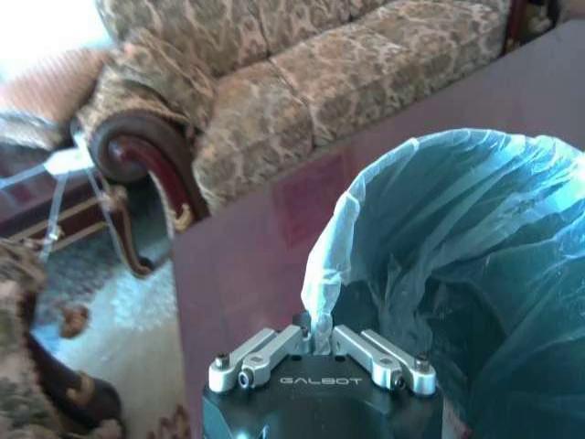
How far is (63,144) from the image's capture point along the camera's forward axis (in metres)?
1.328

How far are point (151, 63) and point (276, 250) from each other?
0.850m

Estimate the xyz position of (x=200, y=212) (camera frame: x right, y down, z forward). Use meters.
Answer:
(-0.425, -0.035, 1.330)

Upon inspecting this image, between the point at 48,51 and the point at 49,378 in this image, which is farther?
the point at 48,51

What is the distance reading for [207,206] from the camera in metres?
1.346

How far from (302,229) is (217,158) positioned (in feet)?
1.968

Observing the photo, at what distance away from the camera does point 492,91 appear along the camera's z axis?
997 mm

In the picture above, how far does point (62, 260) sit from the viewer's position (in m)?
1.685

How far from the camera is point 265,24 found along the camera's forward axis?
5.368ft

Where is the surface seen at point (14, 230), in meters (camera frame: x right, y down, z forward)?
(-1.110, 0.021, 1.168)

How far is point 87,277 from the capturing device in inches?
62.85

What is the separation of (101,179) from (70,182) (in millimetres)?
143

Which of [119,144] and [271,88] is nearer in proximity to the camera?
[119,144]

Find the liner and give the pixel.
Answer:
(456, 265)

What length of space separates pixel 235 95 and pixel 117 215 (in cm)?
66.7

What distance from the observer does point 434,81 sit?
4.724 feet

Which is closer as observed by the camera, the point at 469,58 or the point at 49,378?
the point at 49,378

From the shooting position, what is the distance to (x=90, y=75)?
1.407 m
